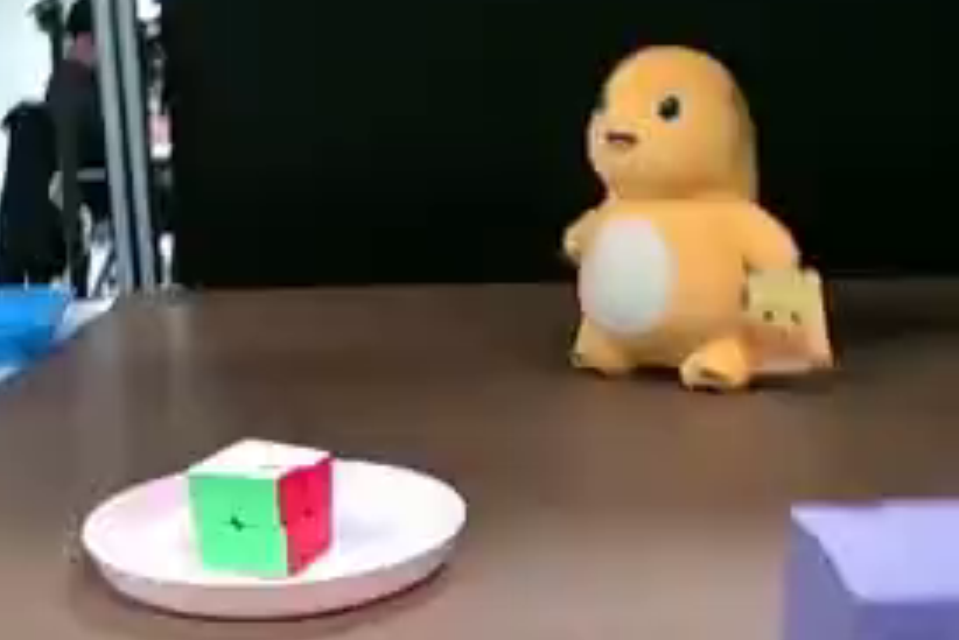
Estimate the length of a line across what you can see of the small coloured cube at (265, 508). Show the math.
Physical size ≈ 6.4 cm
Endpoints: (190, 508), (330, 508)
Size in the image = 330 - 190 = 140 px
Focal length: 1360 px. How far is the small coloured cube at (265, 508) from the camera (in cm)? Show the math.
Depth = focal length * physical size / size in the image = 1360 * 6.4 / 140 = 62.2 cm
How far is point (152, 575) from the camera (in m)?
0.597
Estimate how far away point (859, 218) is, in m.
1.426
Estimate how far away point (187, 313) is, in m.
1.341
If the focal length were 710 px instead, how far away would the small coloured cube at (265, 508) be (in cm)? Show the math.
Depth = focal length * physical size / size in the image = 710 * 6.4 / 140 = 32.5 cm
